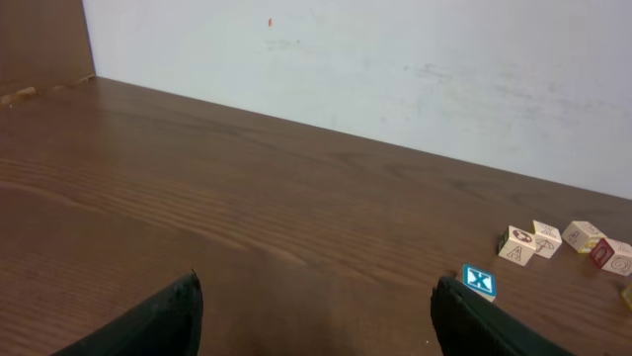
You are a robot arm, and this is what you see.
Which side, right or left, should the arm veer to deliberately nudge the blue-faced cube located at (477, 278)?
1: right
2: left
1
Which border of the image, left or right, is nearer to the blue-faced cube located at (477, 278)?
1: right
2: left
1
Would a small pan to the right move the block located at (516, 245) closer to the edge of the picture?
1: no
2: yes
1
